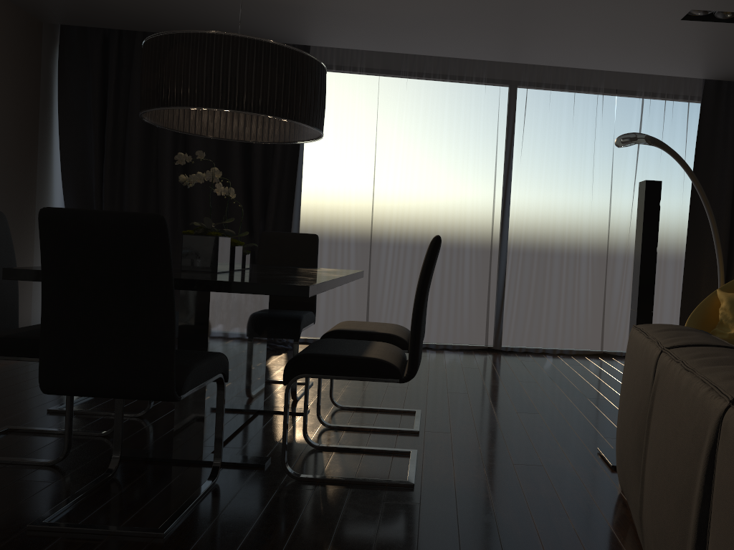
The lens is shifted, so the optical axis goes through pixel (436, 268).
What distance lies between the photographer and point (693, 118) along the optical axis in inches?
233

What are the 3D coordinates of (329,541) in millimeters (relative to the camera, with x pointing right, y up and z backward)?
(-327, -831, -1924)

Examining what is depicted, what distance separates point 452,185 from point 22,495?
4.21 metres

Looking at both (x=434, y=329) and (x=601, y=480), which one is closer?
(x=601, y=480)

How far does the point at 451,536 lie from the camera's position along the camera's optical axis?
6.57 ft

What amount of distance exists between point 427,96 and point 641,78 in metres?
1.99

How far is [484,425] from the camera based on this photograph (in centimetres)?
333

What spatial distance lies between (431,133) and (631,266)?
7.30 feet

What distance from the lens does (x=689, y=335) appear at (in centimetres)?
208

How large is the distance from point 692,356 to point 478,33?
139 inches

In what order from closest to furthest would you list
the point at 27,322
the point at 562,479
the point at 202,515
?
the point at 202,515, the point at 562,479, the point at 27,322

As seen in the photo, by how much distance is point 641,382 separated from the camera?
2036 mm

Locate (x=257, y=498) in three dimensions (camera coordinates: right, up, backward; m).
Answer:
(-0.63, -0.81, -2.21)

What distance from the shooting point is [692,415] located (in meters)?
1.37

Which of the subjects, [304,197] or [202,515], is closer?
[202,515]

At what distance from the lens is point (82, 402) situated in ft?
10.9

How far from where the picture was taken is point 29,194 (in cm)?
488

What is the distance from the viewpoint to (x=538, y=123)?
19.0ft

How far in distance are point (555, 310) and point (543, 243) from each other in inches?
24.9

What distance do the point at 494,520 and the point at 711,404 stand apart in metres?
1.11

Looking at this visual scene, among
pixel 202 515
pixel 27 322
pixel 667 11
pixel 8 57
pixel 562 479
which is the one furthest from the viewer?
pixel 27 322

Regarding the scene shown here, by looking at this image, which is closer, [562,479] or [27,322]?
[562,479]

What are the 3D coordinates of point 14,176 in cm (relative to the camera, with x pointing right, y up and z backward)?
(-312, 68, -467)
